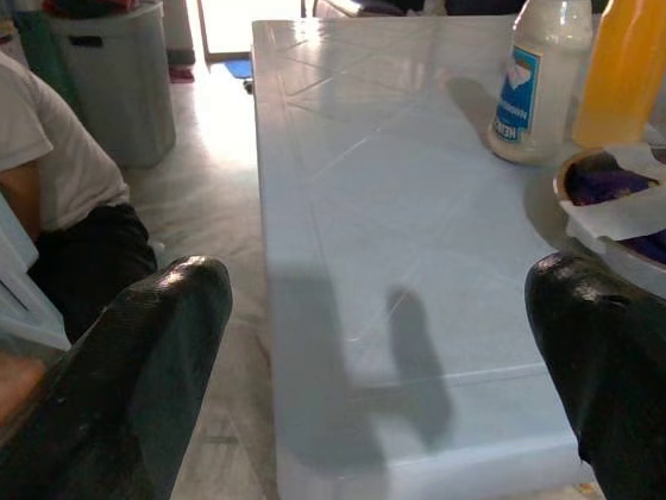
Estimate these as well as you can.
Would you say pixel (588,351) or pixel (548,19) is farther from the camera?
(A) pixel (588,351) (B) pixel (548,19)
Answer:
B
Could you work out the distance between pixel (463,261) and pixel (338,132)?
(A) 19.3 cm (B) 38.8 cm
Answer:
A
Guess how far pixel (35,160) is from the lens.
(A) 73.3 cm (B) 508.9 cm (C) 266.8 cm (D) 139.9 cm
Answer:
A
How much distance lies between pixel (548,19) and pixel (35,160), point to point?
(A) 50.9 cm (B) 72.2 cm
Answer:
B
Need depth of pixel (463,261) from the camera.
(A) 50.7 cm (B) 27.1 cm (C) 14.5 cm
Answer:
B
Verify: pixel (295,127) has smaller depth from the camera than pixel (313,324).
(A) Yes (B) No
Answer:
B
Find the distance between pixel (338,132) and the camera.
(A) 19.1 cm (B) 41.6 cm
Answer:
B
